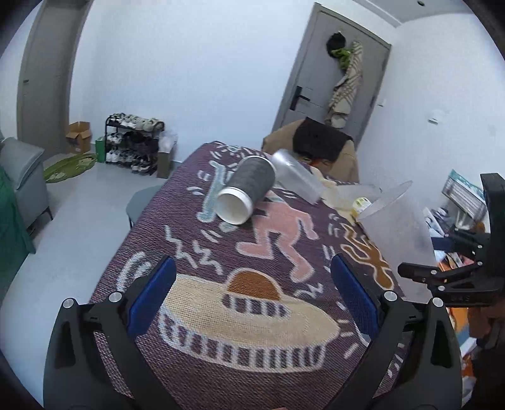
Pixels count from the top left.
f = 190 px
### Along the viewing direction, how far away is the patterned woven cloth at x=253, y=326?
18.2 cm

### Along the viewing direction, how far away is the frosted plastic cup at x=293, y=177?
47.9 cm

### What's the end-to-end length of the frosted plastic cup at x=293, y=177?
16.3 cm

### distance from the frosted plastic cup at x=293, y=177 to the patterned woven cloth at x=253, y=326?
37.3 cm

